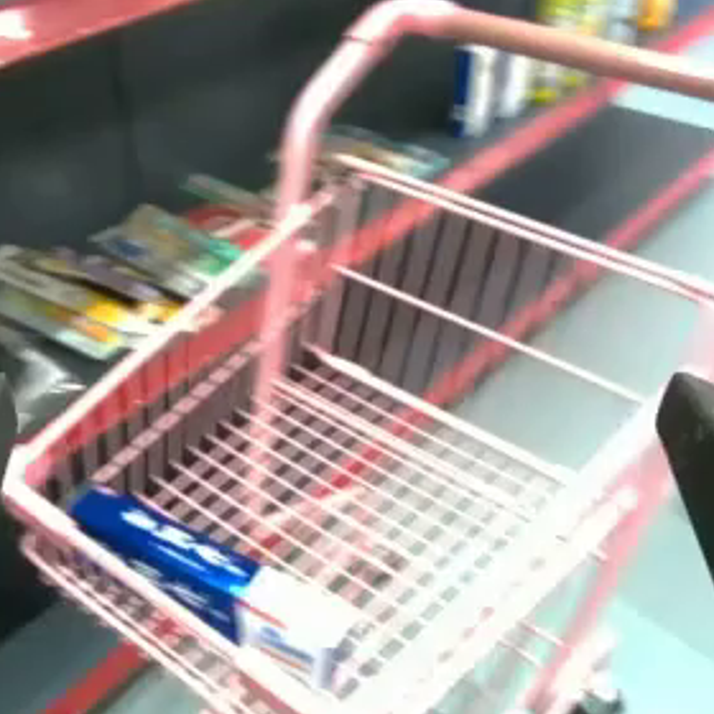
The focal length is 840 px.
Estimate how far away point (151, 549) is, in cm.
63.0
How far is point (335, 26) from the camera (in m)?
1.354
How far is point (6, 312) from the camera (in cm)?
106.5
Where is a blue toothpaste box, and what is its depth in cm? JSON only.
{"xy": [279, 615], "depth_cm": 58.8}
